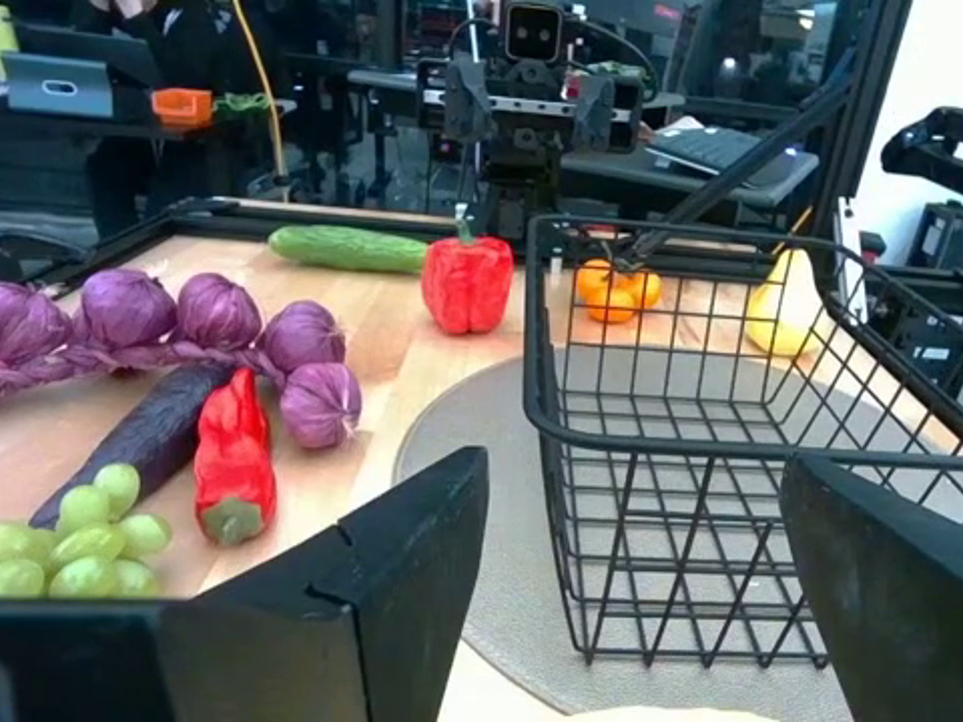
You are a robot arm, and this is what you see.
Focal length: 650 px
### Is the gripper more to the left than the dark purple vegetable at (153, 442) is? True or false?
false

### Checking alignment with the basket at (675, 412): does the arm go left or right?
I'd say right.

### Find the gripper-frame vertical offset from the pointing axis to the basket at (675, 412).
The TCP, moving up or down in the tool frame to center on the basket at (675, 412), needs to go 0.170 metres down.

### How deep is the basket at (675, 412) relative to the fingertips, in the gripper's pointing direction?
0.404 metres.

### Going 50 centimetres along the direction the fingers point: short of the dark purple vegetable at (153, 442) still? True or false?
false

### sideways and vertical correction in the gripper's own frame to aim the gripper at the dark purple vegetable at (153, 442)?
Move the gripper 0.247 metres to the left and 0.107 metres down.

